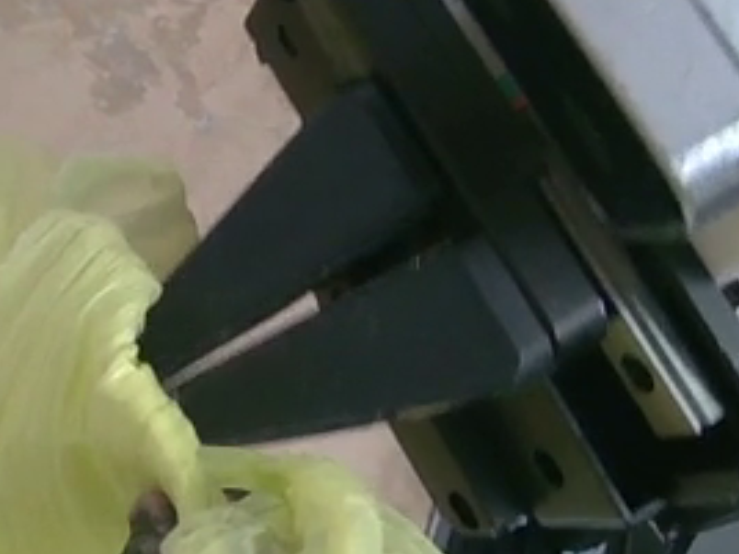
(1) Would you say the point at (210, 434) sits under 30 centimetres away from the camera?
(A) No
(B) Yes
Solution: (B)
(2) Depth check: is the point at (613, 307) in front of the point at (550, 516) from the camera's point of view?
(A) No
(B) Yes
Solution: (B)
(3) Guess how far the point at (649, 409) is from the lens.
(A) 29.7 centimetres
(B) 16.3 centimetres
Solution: (B)
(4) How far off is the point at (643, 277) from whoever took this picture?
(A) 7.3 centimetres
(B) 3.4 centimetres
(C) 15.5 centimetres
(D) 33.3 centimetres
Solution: (C)
